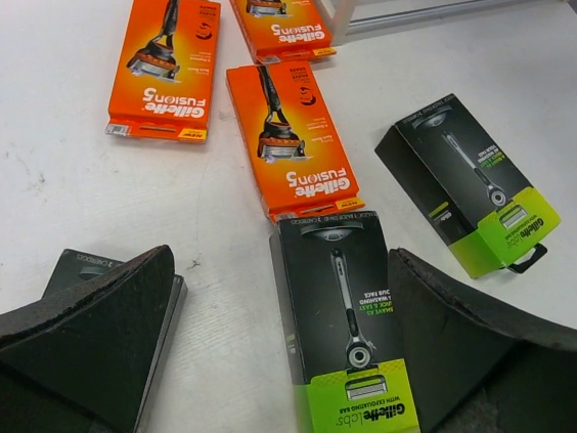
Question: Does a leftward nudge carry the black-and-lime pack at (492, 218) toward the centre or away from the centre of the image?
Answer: Toward the centre

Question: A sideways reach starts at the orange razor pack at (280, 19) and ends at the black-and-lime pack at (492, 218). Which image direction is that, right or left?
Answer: Right

